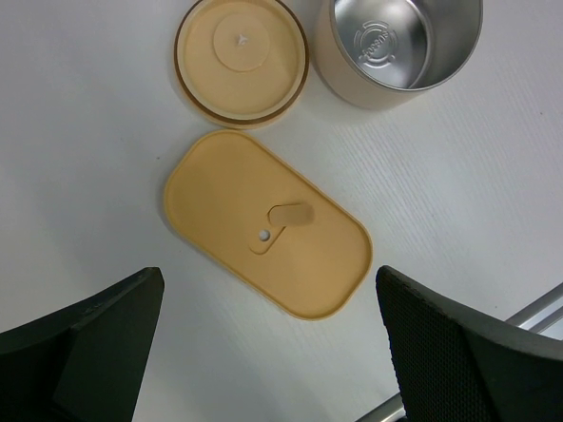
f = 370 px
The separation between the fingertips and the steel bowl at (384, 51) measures 27.0 cm.
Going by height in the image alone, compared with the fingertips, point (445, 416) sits lower.
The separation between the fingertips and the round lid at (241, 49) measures 23.0 cm.
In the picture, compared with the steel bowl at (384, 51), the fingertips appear lower.
